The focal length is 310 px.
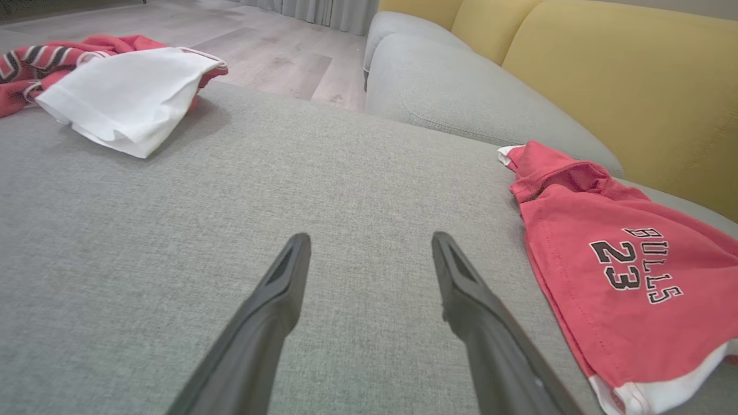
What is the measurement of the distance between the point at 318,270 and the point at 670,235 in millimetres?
258

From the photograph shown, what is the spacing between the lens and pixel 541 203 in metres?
0.235

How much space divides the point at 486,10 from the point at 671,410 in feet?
7.323

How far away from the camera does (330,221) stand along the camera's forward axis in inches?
8.31

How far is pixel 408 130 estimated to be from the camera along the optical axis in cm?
39.1

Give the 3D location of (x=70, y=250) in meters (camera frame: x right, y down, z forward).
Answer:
(-0.158, 0.022, 0.155)

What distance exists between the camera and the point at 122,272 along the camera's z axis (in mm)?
153

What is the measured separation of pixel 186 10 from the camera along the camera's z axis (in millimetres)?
2433

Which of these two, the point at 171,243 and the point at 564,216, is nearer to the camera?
the point at 171,243

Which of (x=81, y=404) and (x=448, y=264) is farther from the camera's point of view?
(x=81, y=404)

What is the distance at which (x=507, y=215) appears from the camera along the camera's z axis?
26.6cm

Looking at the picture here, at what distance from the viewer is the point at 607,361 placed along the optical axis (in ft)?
0.547

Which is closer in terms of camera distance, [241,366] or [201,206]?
[241,366]

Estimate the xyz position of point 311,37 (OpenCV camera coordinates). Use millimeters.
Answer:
(-490, -1458, 2656)

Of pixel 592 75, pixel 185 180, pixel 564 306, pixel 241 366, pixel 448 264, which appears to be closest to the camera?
pixel 241 366

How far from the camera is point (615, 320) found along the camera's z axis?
0.600ft

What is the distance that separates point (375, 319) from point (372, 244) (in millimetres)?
54

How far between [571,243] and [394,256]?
0.429 ft

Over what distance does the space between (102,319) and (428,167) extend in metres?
0.263

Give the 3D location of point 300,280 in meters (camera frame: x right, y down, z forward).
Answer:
(-0.020, 0.021, 0.088)

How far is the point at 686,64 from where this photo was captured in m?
0.641

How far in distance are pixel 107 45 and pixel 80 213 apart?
0.199 metres

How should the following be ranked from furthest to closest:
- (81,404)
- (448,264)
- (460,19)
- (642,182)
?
(460,19)
(642,182)
(81,404)
(448,264)
